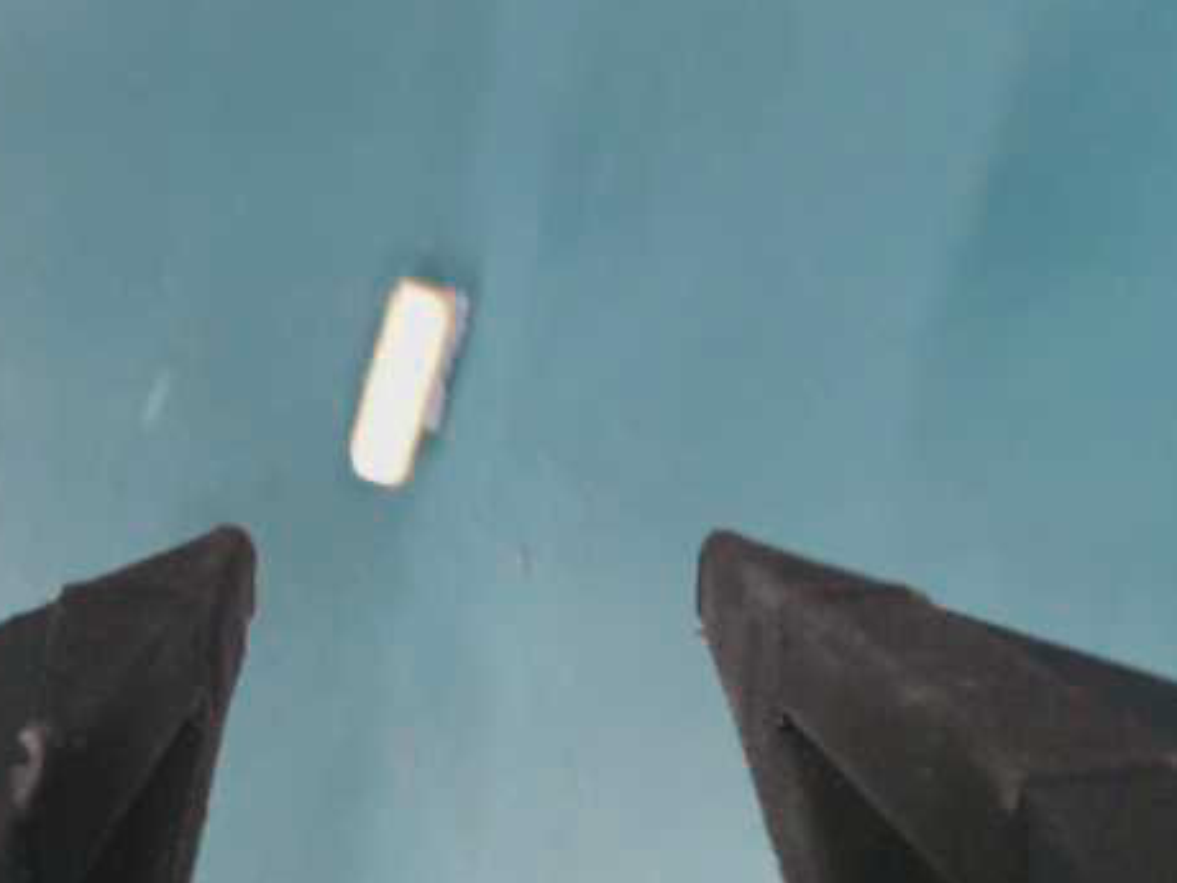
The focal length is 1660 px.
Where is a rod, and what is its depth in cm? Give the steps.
Position in the image: (408, 380)
Opposite edges: (379, 486), (434, 281)
Apparent span = sqrt((434 - 379)^2 + (486 - 281)^2) = 212 px
Actual span ≈ 2.7 cm
Depth = focal length * actual span / apparent span = 1660 * 2.7 / 212 = 21.1 cm
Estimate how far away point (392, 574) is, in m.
0.221
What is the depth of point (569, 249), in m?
0.213
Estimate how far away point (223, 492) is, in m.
0.217
